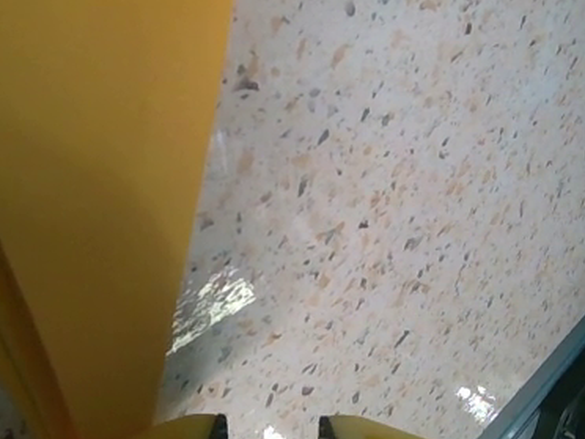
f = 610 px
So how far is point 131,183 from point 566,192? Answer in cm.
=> ~16.5 cm
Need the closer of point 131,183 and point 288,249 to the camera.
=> point 131,183
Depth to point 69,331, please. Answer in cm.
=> ~7.1 cm
